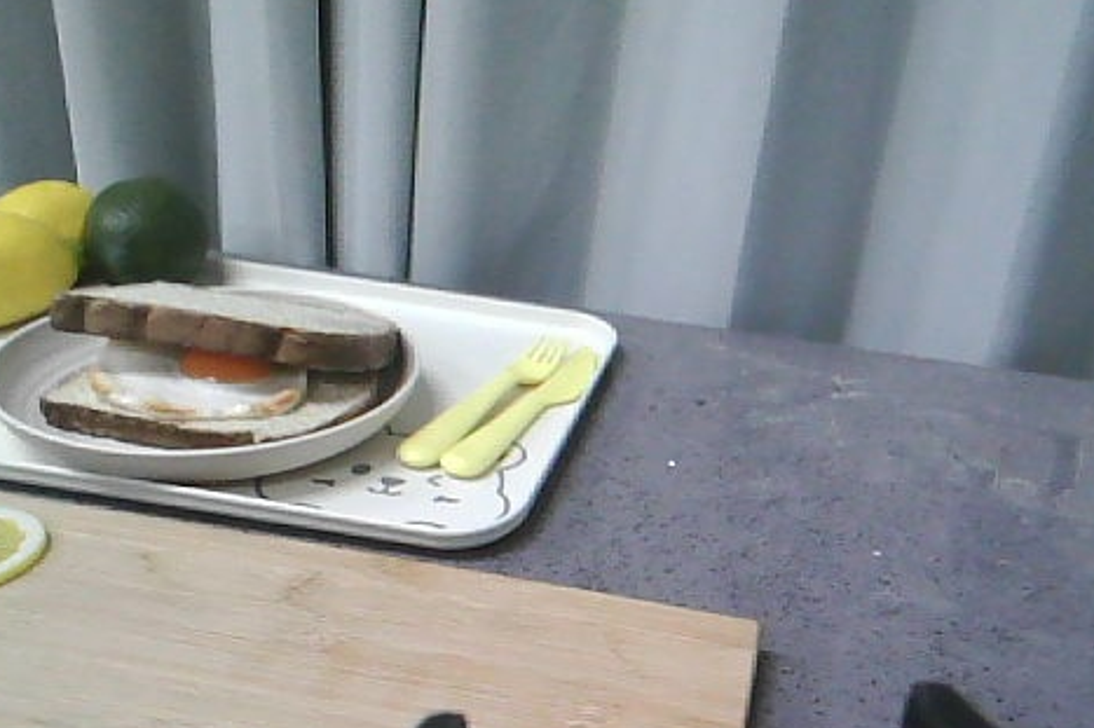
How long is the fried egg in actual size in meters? 0.096
